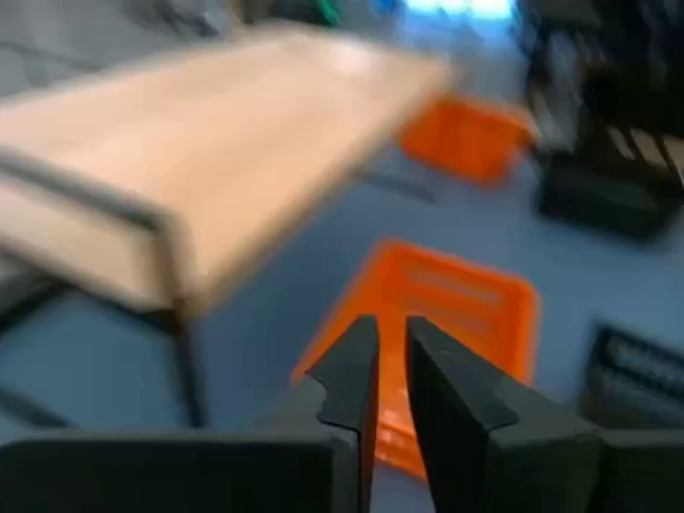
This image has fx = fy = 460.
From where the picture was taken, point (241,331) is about 347 mm away.
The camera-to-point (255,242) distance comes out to 197 mm.
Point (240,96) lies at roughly 324 mm from the camera.
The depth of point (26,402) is 286 mm.
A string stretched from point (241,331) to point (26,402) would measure 140 mm.
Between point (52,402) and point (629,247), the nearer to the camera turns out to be point (52,402).
